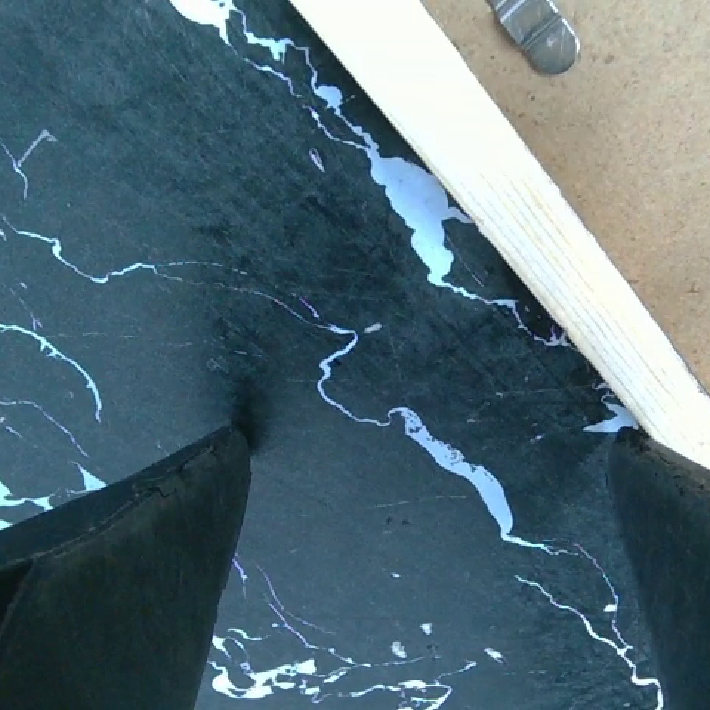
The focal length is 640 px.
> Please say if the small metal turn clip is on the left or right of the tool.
Right
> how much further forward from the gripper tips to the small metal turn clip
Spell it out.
Three centimetres
